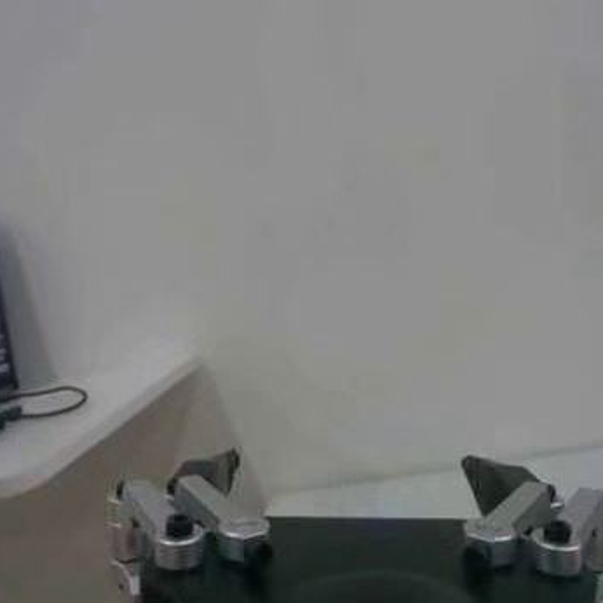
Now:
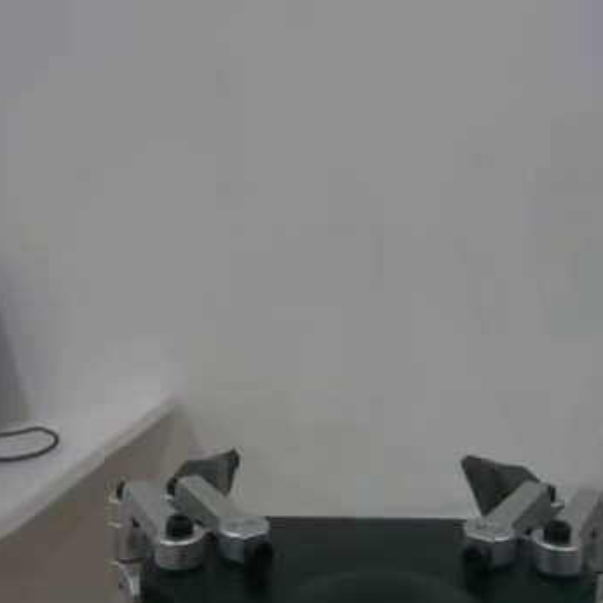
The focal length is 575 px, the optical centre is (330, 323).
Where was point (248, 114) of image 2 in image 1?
[264, 68]
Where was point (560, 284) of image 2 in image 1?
[584, 235]
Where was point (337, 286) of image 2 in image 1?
[357, 242]
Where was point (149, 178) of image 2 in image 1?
[166, 137]
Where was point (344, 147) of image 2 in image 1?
[362, 99]
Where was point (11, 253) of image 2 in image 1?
[33, 217]
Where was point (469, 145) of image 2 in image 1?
[491, 94]
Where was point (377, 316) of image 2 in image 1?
[398, 271]
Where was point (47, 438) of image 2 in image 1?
[76, 395]
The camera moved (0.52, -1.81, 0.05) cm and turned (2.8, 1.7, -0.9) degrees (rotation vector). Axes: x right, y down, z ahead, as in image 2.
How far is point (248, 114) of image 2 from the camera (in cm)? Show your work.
Match in image 1: (264, 68)
Lens distortion: small
Corrected for the turn = (264, 68) rotated by (-2.8, -1.7, 0.9) degrees = (252, 99)
Shift in y = 99 - 114 = -15 px
Pixels from centre = 99 - 323 = -224 px
Depth = (focal length · move down - pixels from centre · move ahead) / shift = (575 · (-1.81) - (-224) · 0.05) / (-15) = (-1040.75 - (-11.2)) / (-15) = -1029.55 / (-15) = 68.6 cm
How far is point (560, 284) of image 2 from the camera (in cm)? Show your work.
Match in image 1: (584, 235)
Lens distortion: small
Corrected for the turn = (584, 235) rotated by (-2.8, -1.7, 0.9) degrees = (564, 268)
Shift in y = 268 - 284 = -16 px
Pixels from centre = 268 - 323 = -55 px
Depth = (focal length · move down - pixels from centre · move ahead) / shift = (575 · (-1.81) - (-55) · 0.05) / (-16) = (-1040.75 - (-2.75)) / (-16) = -1038 / (-16) = 64.9 cm
